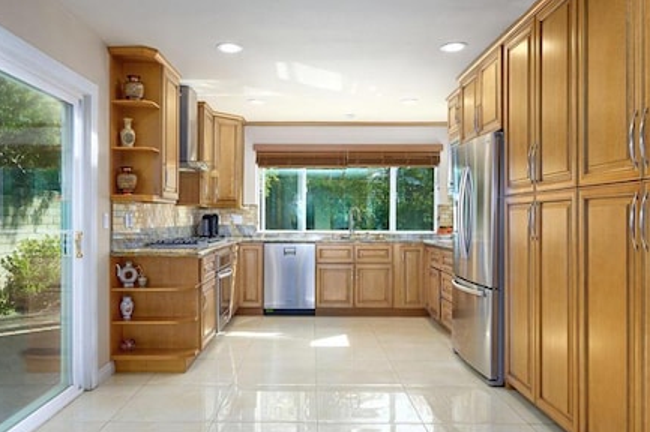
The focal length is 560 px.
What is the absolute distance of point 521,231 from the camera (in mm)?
3418

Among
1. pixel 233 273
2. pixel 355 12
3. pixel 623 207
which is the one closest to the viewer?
pixel 623 207

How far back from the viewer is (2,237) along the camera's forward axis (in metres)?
2.72

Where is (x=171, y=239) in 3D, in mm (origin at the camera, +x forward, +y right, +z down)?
(5372, -1499, 227)

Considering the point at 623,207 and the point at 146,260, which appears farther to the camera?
the point at 146,260

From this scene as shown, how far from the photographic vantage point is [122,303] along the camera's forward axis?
404 cm

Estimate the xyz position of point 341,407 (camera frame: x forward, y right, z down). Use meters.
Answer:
(3.31, 0.10, 1.14)

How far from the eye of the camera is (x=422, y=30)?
3.56m

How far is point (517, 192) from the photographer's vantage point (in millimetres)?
3477

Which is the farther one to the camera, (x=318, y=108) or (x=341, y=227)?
(x=341, y=227)

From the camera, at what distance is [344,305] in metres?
6.37

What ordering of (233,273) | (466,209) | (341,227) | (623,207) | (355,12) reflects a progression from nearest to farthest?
(623,207) → (355,12) → (466,209) → (233,273) → (341,227)

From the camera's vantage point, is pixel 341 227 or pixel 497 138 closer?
pixel 497 138

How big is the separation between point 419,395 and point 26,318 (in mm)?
2378

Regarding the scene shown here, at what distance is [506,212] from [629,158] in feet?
4.62

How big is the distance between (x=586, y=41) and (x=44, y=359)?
3335 mm

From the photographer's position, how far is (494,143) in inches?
145

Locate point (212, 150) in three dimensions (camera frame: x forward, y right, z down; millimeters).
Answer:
(6260, -1283, -742)

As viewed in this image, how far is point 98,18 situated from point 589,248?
9.95 ft

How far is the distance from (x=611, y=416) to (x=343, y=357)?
2374 millimetres

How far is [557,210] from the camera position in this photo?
2927 mm

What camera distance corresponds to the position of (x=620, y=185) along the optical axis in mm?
2329

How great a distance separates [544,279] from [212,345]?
116 inches
